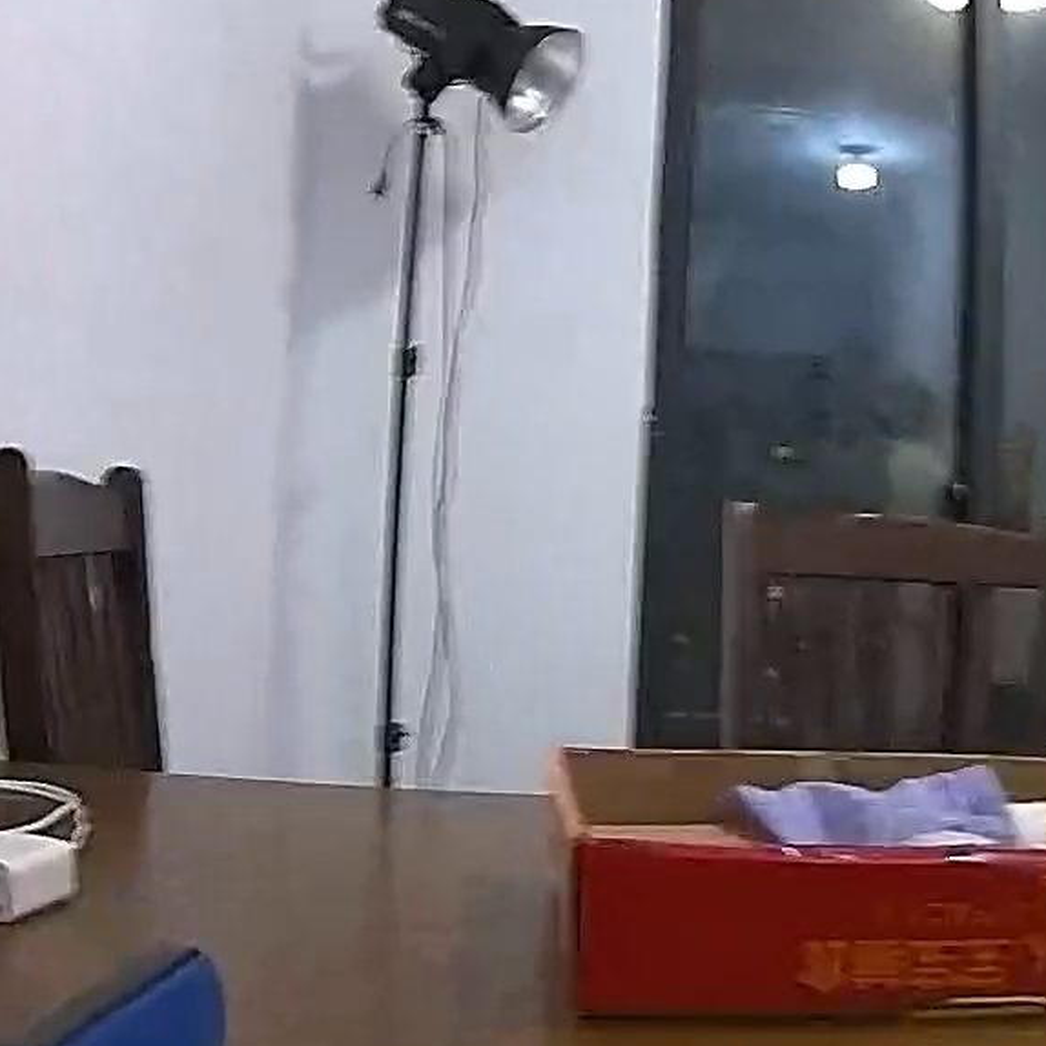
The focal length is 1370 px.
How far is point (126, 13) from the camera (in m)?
1.255
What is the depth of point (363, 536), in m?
2.203
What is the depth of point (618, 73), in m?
2.202
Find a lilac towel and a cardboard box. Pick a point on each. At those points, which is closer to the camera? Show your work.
Lilac towel: at (963, 808), depth ≈ 68.1 cm
Cardboard box: at (689, 915), depth ≈ 50.4 cm
Compare the depths: 50.4 < 68.1
Closer to the camera: cardboard box
